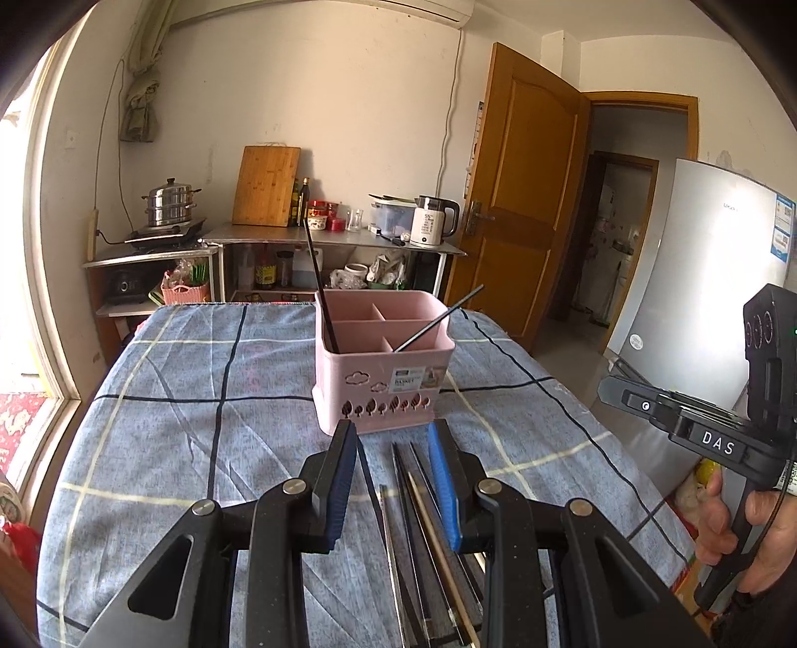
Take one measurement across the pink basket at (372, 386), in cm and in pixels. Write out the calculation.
True span ≈ 17.0 cm
Opposite edges: (382, 430), (385, 290)
Span in pixels = √((385 - 382)² + (430 - 290)²) = 140 px
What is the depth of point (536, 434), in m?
0.38
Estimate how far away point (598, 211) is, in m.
2.67
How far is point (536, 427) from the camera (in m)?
0.40
